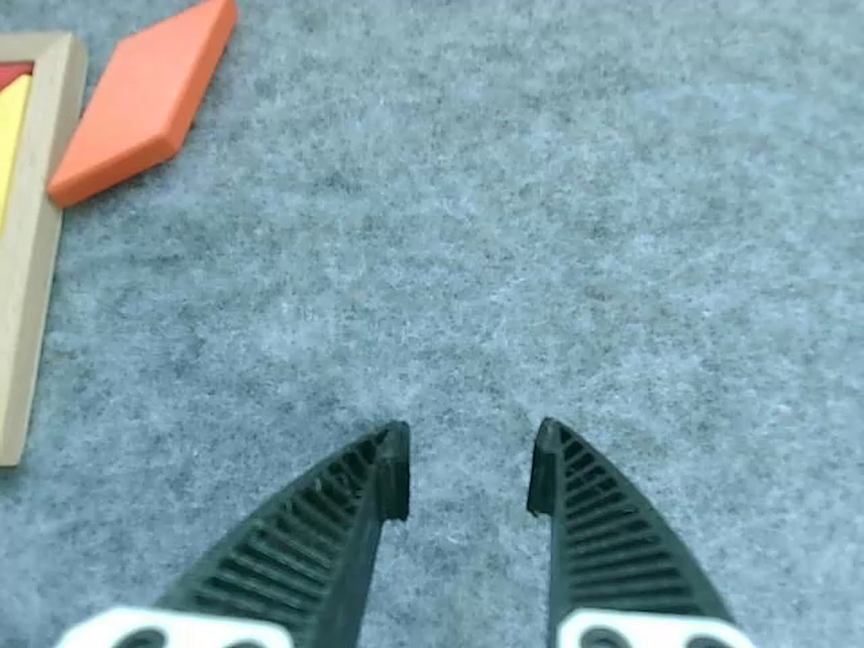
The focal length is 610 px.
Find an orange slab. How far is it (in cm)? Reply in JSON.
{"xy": [149, 95], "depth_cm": 16.5}
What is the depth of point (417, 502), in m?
0.14
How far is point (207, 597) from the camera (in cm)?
8.2
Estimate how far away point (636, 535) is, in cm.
9.1
